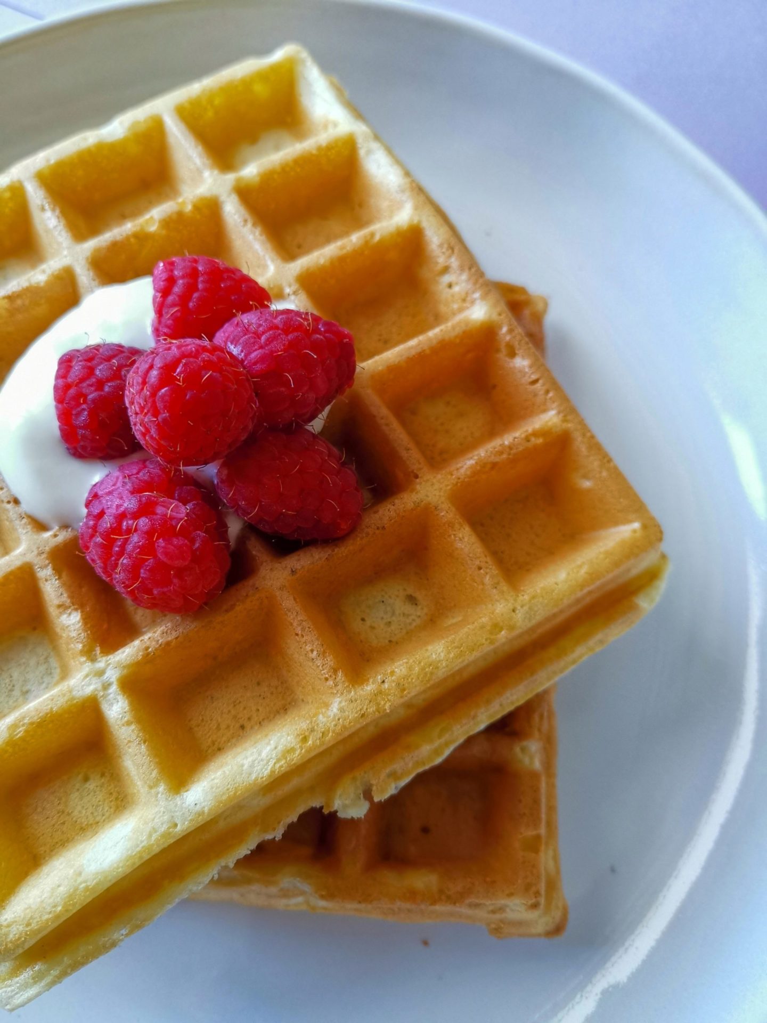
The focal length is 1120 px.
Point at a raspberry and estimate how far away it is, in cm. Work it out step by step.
Pixel: (155, 536)
Edge pixels: (102, 479), (211, 598)
Span in pixels = √((211 − 102)² + (598 − 479)²) = 161 px
True span ≈ 2.4 cm
Depth = focal length × true span ÷ span in pixels = 1120 × 2.4 ÷ 161 = 16.7 cm
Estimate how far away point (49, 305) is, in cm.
20.6
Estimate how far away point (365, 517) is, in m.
0.187
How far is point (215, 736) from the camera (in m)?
0.180
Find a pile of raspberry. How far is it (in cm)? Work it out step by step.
Pixel: (206, 419)
Edge pixels: (139, 602), (262, 290)
Span in pixels = √((262 − 139)² + (602 − 290)²) = 335 px
True span ≈ 5.1 cm
Depth = focal length × true span ÷ span in pixels = 1120 × 5.1 ÷ 335 = 17.1 cm
